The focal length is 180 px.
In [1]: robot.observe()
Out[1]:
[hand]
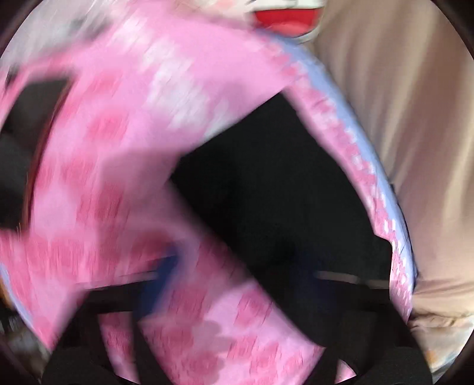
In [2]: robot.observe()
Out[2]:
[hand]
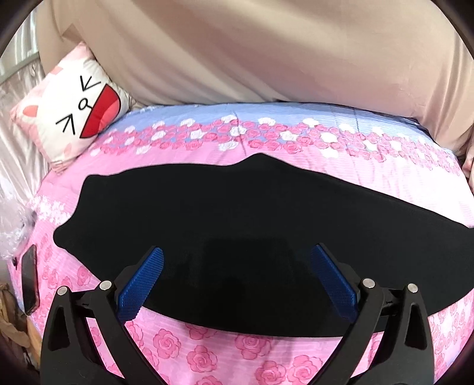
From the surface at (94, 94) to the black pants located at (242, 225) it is 564 mm.
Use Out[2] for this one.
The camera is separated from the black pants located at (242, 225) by 205 mm.
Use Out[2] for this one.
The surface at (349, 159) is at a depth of 284 mm.
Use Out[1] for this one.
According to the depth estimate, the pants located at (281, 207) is 149 mm from the camera.
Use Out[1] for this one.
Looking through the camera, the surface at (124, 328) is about 76 mm away.
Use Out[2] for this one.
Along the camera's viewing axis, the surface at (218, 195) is 230 mm out.
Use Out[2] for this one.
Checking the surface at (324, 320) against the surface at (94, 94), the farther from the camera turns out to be the surface at (94, 94).
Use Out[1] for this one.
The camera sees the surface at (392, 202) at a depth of 388 mm.
